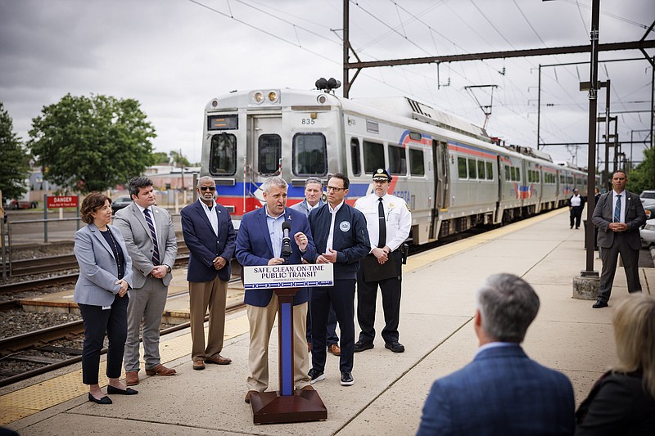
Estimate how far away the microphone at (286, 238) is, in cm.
495.7
